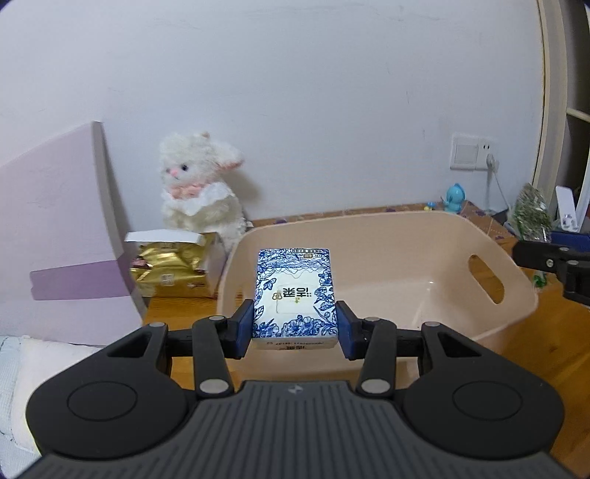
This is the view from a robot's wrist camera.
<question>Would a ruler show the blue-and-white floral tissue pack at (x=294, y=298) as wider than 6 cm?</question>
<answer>Nope.</answer>
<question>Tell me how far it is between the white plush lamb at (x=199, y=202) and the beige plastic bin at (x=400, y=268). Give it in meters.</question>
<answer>Roughly 0.335 m.</answer>
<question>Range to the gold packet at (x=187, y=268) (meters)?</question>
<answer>Roughly 0.397 m.</answer>
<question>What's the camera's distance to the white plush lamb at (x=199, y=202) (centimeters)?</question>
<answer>Roughly 43.6 cm.</answer>
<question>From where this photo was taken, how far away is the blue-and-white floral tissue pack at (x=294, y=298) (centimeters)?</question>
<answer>Roughly 15.0 cm.</answer>
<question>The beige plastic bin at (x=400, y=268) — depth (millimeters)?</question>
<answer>Roughly 384 mm.</answer>
